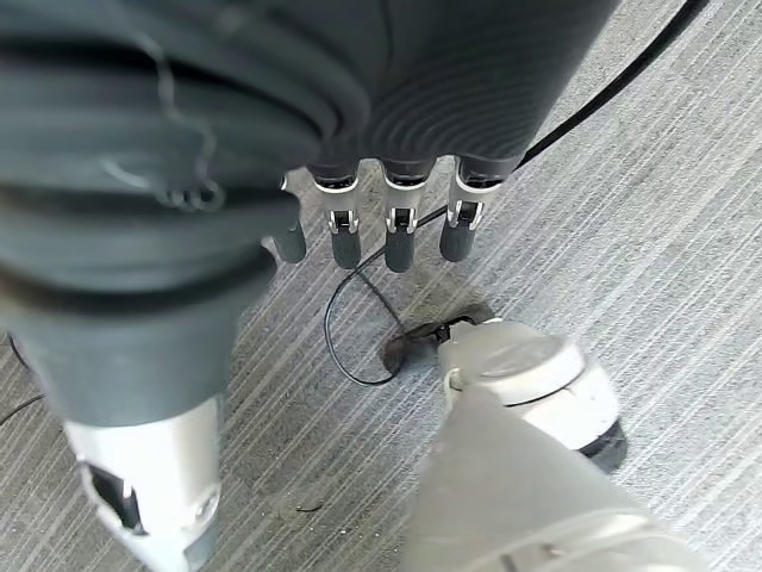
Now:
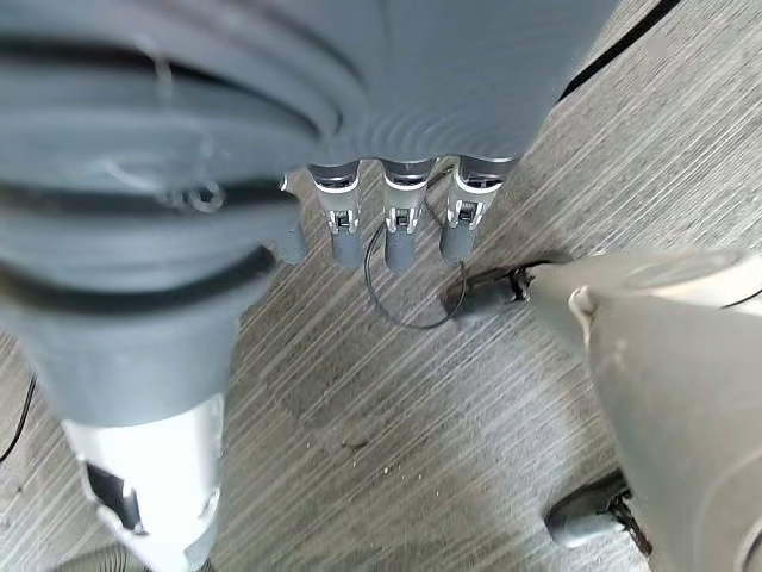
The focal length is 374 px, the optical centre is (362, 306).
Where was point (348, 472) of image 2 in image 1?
[305, 537]
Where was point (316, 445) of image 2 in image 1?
[271, 512]
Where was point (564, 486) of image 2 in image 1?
hidden
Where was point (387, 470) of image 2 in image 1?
[344, 531]
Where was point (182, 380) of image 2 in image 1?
on the gripper
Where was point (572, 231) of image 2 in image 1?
[489, 287]
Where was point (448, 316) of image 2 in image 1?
[387, 372]
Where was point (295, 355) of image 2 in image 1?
[244, 422]
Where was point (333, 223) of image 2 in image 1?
on the gripper
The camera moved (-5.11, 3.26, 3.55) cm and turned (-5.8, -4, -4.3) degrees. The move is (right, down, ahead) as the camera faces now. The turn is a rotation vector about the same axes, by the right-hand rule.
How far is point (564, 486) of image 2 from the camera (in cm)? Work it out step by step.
Match in image 1: hidden, so can't triangulate
Depth ≈ 59.3 cm
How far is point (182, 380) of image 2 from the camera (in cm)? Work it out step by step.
Match in image 1: it moves with the camera, so can't triangulate
Depth ≈ 6.0 cm
